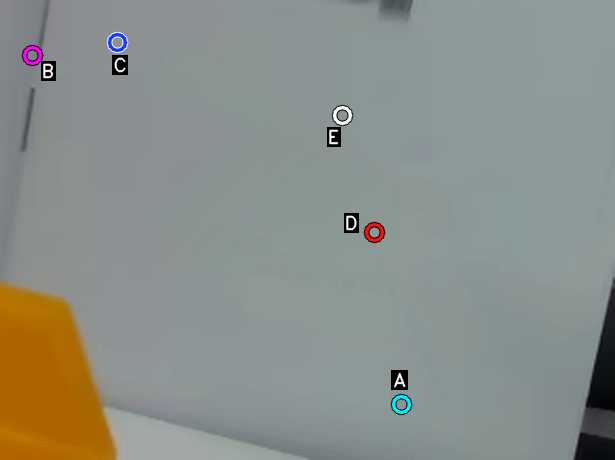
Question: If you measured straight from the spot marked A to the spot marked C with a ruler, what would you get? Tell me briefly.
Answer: Somewhere around 30.6 cm.

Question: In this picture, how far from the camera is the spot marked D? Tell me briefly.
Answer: Roughly 81.9 cm.

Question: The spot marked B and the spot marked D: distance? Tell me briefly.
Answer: 26.4 cm

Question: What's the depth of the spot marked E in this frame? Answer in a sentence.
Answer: It's roughly 81.9 cm from the lens.

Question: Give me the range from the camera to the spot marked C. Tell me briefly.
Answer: About 85.2 cm from the camera.

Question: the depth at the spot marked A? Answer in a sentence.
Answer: It's about 82.0 cm away.

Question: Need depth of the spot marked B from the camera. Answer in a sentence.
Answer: It's 86.2 cm away.

